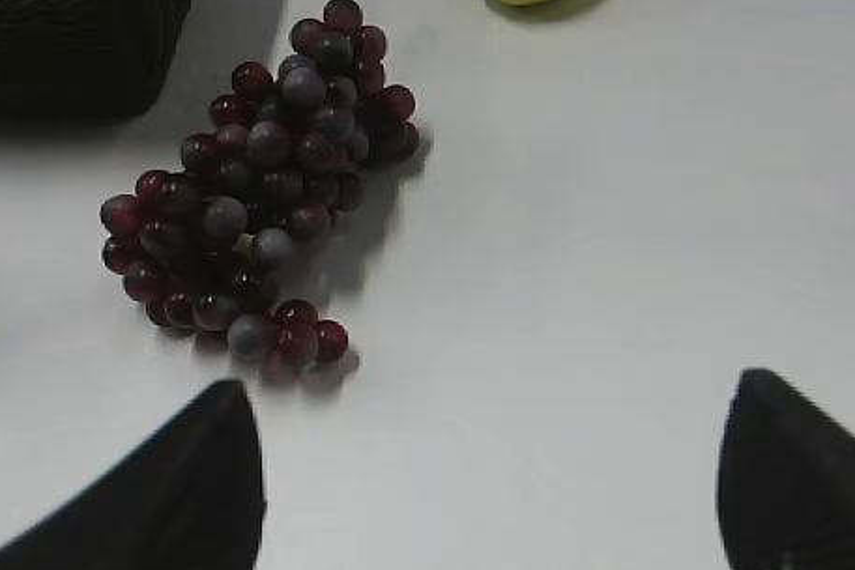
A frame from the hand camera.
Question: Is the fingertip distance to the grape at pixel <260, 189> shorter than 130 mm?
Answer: no

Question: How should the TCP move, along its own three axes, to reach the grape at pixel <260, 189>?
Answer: 95 mm to the left, 61 mm down, 269 mm forward

